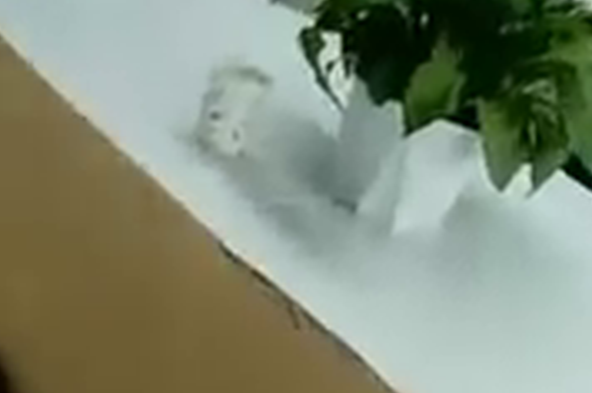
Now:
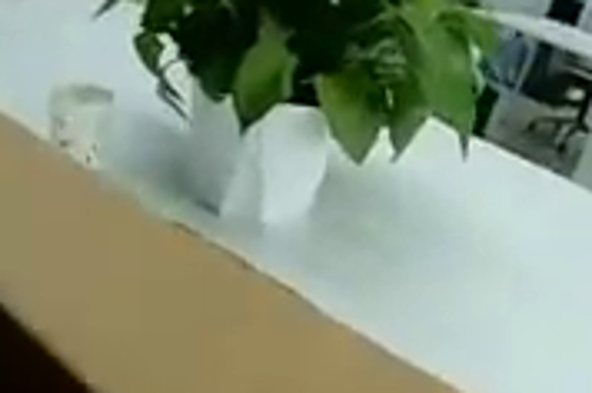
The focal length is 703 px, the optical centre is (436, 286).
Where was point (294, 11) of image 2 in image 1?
[466, 34]
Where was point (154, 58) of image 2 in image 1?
[315, 54]
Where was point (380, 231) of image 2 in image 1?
[499, 265]
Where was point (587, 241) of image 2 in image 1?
out of view
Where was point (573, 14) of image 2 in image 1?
out of view
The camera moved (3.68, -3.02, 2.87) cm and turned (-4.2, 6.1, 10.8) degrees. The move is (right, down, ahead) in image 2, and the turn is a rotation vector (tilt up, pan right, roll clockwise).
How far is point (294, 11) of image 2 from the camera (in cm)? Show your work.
Same point in image 1: (466, 34)
Lens distortion: too large to triangulate
Depth ~ 53.3 cm
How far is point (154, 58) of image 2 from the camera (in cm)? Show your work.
Same point in image 1: (315, 54)
Lens distortion: too large to triangulate
Depth ~ 68.4 cm
